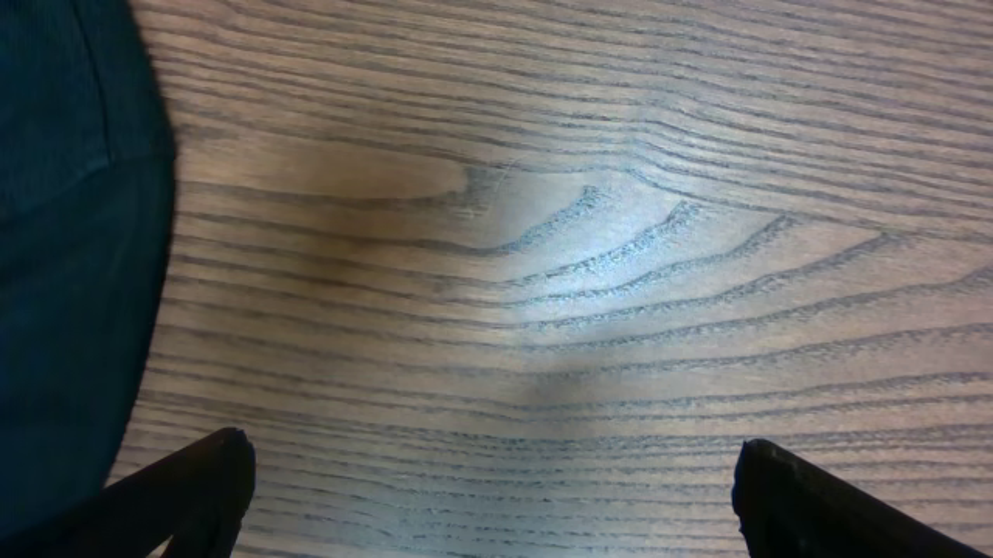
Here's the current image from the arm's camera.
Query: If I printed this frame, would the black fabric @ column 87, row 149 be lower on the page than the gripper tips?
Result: no
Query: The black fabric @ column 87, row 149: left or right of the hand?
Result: left
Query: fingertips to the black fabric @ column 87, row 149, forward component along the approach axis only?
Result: 71 millimeters
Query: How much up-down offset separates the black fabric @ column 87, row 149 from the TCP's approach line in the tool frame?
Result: up by 44 millimeters
